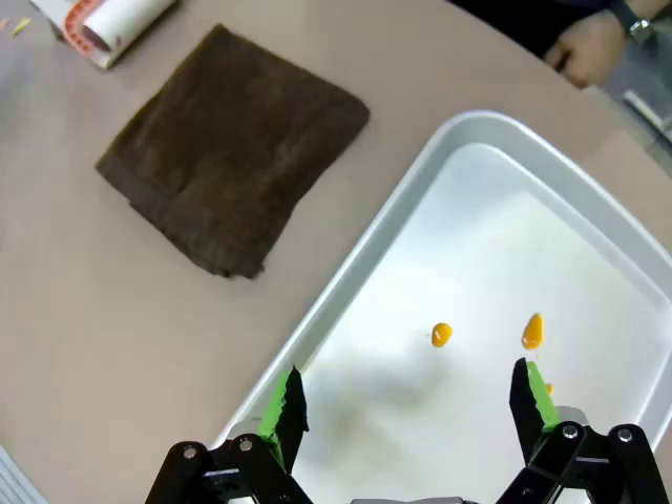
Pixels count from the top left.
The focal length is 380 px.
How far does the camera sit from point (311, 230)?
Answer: 25.6 cm.
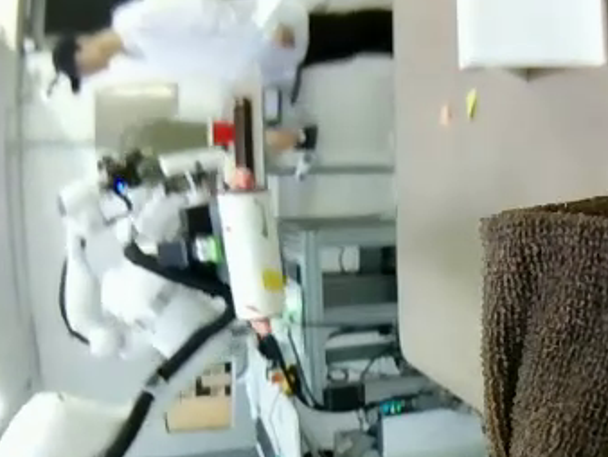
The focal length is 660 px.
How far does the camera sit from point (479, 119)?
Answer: 67.2 cm.
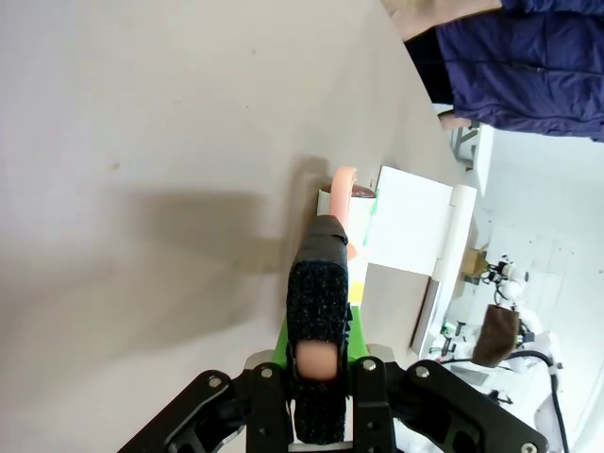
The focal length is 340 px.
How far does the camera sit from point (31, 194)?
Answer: 9.2 cm.
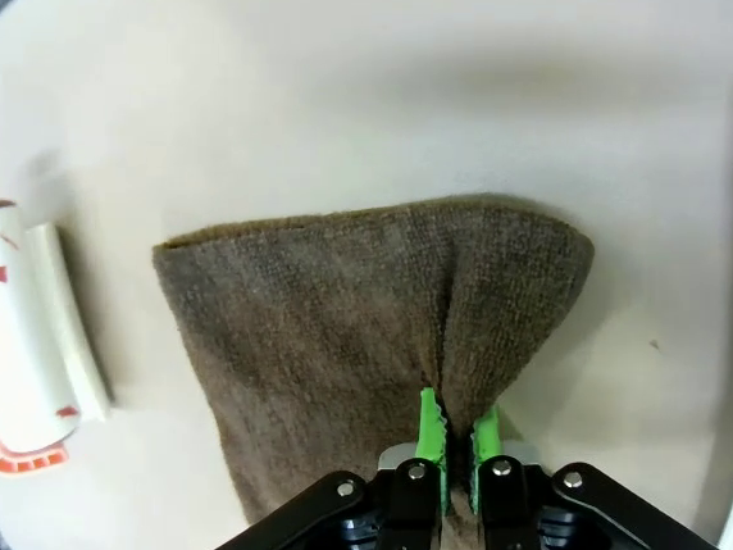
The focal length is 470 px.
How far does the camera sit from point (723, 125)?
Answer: 10.7 cm.
